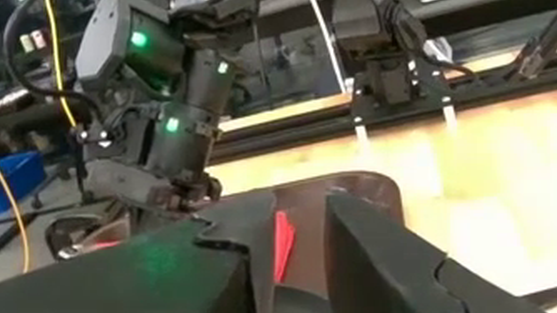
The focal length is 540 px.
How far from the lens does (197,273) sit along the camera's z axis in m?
0.064

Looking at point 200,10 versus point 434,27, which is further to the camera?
point 434,27

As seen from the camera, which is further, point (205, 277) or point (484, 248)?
point (484, 248)

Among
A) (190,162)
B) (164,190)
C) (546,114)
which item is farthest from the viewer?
(546,114)

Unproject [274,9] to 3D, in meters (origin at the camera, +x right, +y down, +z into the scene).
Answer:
(-0.009, -0.283, 1.024)

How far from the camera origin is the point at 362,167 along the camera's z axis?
61.9 centimetres

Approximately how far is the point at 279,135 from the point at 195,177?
312 mm

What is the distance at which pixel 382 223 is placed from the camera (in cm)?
9.1

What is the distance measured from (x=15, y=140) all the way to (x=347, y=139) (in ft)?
11.428

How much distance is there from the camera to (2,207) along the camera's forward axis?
3.374m

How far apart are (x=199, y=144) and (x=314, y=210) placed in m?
0.163

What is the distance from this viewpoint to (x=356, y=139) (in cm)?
69.8

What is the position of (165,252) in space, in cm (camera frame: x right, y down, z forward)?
(-1.5, 1.2, 6.9)

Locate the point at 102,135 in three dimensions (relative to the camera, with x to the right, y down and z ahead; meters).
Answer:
(-0.147, -0.017, 0.441)

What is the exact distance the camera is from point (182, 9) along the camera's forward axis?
433mm

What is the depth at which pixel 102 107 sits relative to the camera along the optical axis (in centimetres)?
43.6

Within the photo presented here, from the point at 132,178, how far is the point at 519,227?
304mm

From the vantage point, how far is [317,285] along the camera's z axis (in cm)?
44.7

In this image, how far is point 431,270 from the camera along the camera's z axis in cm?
7.4

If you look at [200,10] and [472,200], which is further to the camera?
[472,200]

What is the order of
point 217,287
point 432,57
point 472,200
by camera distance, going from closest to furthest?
point 217,287 → point 472,200 → point 432,57

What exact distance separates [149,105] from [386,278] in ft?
1.272

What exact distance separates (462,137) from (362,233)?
21.95 inches
